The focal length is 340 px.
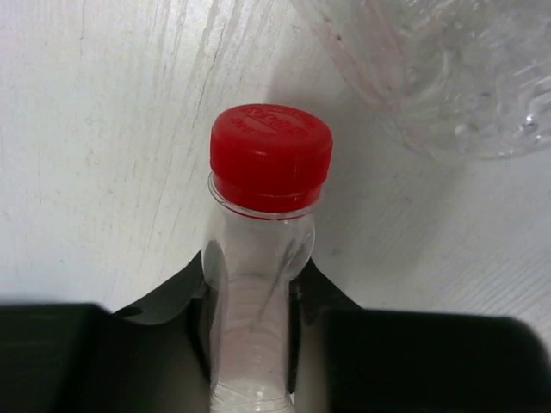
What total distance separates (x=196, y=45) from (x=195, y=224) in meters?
0.077

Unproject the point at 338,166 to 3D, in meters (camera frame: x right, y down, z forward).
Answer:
(0.027, -0.017, 0.132)

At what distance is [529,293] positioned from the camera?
6.29 inches

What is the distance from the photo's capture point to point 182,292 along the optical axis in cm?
9.3

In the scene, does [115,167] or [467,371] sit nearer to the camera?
[467,371]

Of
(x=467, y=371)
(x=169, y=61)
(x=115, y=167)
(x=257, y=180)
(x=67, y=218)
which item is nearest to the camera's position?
(x=467, y=371)

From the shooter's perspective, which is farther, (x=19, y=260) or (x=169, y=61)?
(x=19, y=260)

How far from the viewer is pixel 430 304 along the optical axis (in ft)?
0.562

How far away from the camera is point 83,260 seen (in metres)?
0.181

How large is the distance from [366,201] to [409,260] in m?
0.040

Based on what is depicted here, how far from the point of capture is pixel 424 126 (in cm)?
11.9

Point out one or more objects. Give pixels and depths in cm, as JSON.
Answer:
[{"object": "unlabelled crinkly bottle", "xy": [430, 69], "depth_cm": 10.8}, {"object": "red cap", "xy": [271, 155], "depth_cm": 9.2}]

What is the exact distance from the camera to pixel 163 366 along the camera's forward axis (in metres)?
0.078

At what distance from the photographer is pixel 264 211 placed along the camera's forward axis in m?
0.102

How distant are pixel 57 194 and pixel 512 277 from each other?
0.707 ft

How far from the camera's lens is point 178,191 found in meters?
0.147

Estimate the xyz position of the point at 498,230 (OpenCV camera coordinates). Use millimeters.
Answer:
(97, 9, 141)

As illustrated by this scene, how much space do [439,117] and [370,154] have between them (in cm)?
2.6
